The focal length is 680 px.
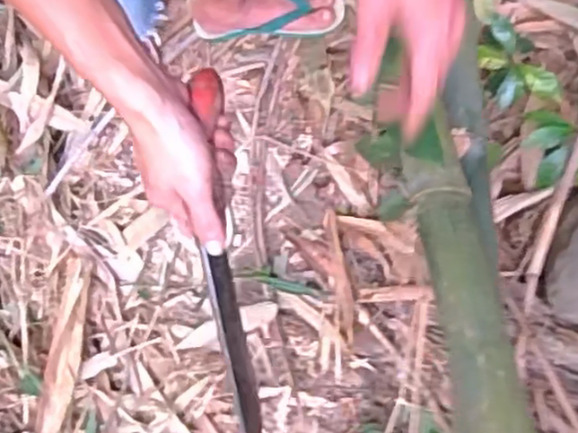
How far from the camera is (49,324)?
3.709 feet

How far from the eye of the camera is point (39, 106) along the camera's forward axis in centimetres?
115.3

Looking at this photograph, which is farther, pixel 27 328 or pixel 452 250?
pixel 27 328

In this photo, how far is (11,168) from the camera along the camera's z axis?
1143 millimetres

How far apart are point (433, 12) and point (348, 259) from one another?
0.631 meters

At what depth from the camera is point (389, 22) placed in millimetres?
465

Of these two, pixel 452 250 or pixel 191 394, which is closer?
pixel 452 250

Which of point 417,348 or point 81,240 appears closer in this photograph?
point 417,348

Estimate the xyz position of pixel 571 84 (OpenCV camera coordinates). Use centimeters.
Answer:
(41.5, -19.4, 100.3)

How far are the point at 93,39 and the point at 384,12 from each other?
195 mm

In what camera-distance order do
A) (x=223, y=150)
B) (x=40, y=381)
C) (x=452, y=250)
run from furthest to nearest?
(x=40, y=381) > (x=452, y=250) > (x=223, y=150)

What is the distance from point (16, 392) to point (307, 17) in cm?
81.8

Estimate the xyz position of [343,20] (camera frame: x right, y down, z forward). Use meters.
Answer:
(0.090, -0.325, 1.127)

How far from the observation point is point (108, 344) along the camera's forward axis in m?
1.141

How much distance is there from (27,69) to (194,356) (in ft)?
1.858

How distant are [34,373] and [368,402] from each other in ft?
1.819

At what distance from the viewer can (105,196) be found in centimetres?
117.7

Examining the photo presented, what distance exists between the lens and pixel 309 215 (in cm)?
107.7

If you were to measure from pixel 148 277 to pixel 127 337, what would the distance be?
10.5 centimetres

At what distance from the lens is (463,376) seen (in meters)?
0.627

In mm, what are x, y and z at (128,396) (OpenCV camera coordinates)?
(-267, 300, 1135)

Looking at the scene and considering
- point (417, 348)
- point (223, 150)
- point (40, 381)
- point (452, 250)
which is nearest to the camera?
point (223, 150)

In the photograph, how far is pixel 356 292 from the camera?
101.8 centimetres
